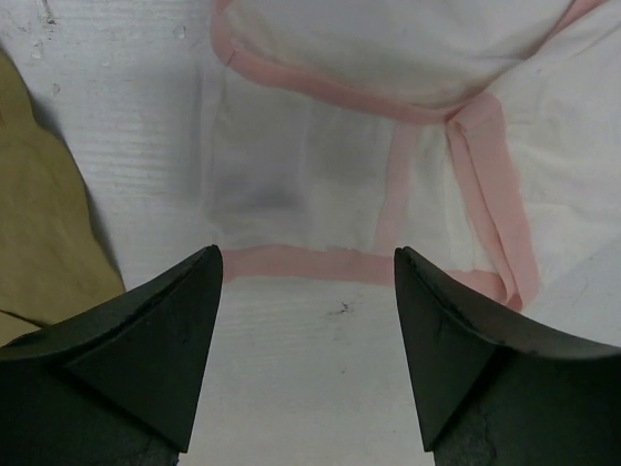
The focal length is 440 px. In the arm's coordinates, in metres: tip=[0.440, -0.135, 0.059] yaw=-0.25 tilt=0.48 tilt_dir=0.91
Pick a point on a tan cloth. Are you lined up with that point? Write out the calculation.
Tan cloth: at (41, 269)
Where the gripper would land: (294, 205)
Error right in the picture ~ -0.103 m
Error up in the picture ~ -0.017 m
Picture right, in the arm's axes = (cos(yaw), sin(yaw)) = (cos(-0.25), sin(-0.25)) = (0.969, -0.247)
Picture up, in the arm's axes = (-sin(yaw), cos(yaw)) = (0.247, 0.969)
Move = error right * picture right + error up * picture up = -0.103 * (0.969, -0.247) + (-0.017) * (0.247, 0.969) = (-0.104, 0.009) m
Target = tip + move = (0.440, -0.135) + (-0.104, 0.009) = (0.336, -0.126) m
Length of the move = sqrt((-0.104)**2 + 0.009**2) = 0.104 m
Lined up (within 0.02 m)? 0.104 >= 0.02, so no
